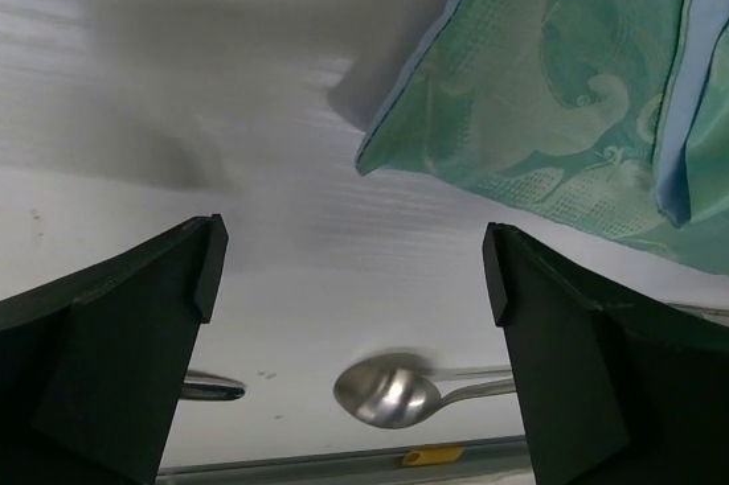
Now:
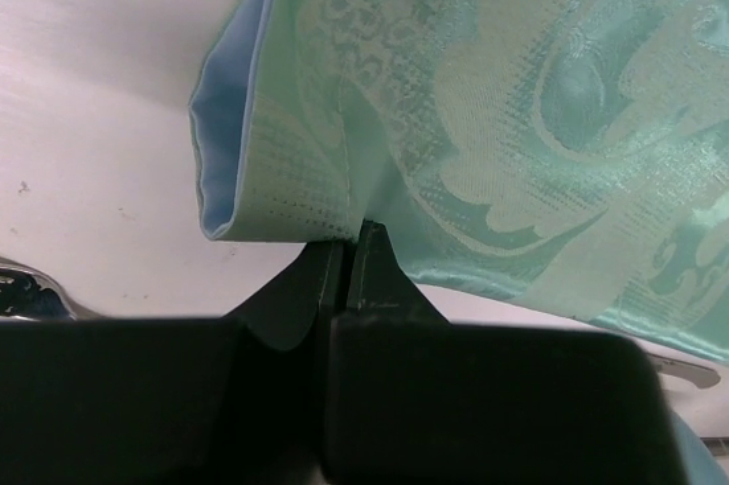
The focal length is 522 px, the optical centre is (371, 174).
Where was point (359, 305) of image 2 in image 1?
on the gripper
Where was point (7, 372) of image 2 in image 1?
on the gripper
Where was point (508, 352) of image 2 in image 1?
on the gripper
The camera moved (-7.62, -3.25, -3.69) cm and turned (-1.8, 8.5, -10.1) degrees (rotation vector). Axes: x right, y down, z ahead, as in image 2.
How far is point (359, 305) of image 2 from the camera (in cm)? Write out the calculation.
Same point in image 1: it moves with the camera, so can't triangulate
Depth ≈ 8.5 cm
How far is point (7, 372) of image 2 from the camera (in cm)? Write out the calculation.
Same point in image 1: it moves with the camera, so can't triangulate
Depth ≈ 3.2 cm
